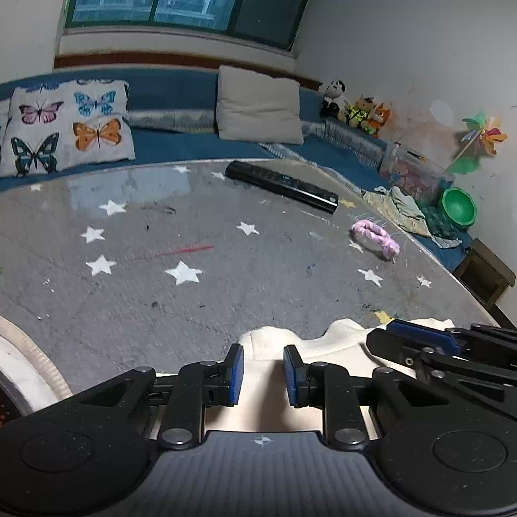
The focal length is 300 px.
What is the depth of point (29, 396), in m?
0.129
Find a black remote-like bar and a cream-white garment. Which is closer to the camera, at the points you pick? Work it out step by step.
Black remote-like bar: at (282, 187), depth ~ 38.9 cm
Cream-white garment: at (313, 342), depth ~ 20.1 cm
Compare the depths: 20.1 < 38.9
Closer: cream-white garment
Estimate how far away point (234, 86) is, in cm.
142.6
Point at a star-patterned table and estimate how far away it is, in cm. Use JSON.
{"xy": [222, 259], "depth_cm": 26.6}
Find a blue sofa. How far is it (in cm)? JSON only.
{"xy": [166, 143], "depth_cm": 129.1}
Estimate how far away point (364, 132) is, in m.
1.795
